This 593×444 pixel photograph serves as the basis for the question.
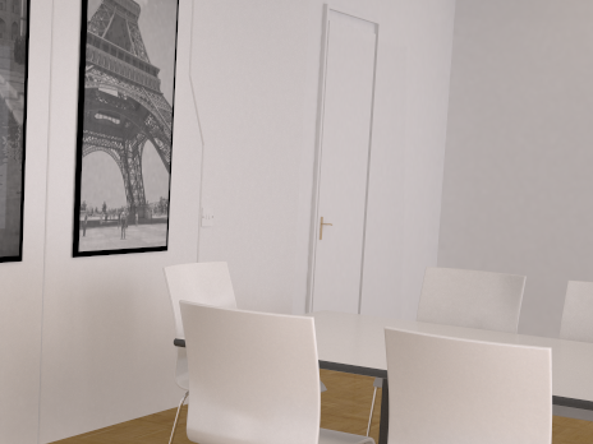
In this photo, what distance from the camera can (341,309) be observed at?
8305mm

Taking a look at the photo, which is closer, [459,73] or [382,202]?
[382,202]

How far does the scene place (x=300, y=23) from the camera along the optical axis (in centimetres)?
714

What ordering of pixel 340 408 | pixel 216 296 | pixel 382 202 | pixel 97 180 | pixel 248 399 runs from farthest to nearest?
pixel 382 202 > pixel 340 408 > pixel 97 180 > pixel 216 296 > pixel 248 399

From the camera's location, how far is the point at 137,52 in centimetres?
563

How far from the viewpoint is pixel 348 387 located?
23.2ft

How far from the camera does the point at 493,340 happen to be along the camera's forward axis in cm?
450

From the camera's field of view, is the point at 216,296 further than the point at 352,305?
No

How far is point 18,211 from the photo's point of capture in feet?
16.2

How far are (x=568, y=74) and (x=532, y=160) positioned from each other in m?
0.74

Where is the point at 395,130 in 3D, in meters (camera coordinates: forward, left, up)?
(8.97, -0.77, 0.71)

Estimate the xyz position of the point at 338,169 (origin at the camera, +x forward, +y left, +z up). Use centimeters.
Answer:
(807, -29, 37)

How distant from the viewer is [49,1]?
5058mm

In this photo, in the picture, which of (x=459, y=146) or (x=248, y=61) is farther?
(x=459, y=146)

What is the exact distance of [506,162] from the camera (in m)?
9.68

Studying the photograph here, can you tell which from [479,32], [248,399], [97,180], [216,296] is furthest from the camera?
[479,32]

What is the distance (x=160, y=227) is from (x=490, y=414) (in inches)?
122

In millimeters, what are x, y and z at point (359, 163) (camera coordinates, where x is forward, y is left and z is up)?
(8383, -459, 423)

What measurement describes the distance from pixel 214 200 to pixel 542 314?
13.6 ft

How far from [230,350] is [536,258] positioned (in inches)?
255

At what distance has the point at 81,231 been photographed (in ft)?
17.5

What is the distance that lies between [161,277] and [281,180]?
4.48 ft

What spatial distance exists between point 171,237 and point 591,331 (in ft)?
7.41
